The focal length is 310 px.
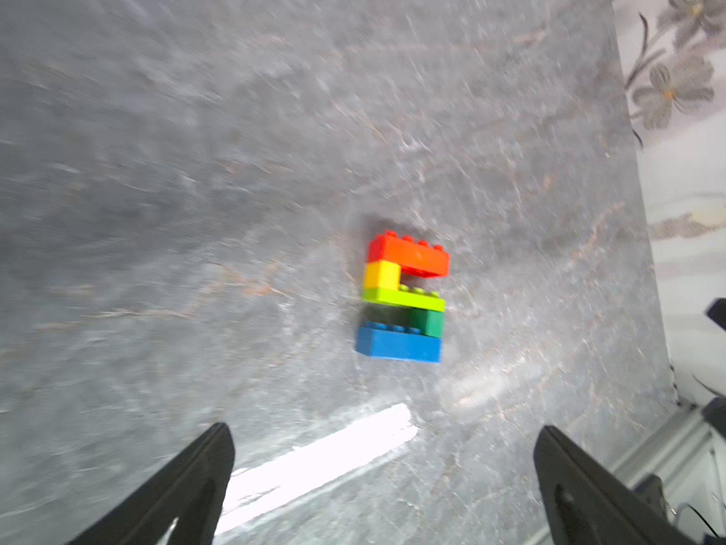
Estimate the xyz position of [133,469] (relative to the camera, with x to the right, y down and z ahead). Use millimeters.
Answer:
(-134, 108, 188)

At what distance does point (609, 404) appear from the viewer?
395 mm

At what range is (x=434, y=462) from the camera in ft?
0.90

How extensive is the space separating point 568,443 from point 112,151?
0.27 m

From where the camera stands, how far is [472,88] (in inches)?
13.07

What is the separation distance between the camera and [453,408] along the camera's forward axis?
0.29m

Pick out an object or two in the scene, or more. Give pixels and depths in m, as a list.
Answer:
- table [123, 165]: 0.197 m

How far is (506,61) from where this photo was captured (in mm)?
360

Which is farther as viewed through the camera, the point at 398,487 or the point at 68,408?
the point at 398,487

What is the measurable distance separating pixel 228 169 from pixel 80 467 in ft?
0.61

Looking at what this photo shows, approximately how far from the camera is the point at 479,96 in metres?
0.34

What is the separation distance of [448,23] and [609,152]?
32.2 cm

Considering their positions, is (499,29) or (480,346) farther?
(499,29)

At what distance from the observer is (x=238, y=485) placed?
209 millimetres

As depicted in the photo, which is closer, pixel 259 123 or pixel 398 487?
pixel 259 123

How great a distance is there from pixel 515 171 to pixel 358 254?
22.8 centimetres

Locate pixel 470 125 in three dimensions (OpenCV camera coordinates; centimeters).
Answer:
(11.9, -15.1, 32.7)

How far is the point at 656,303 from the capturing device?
47.4cm
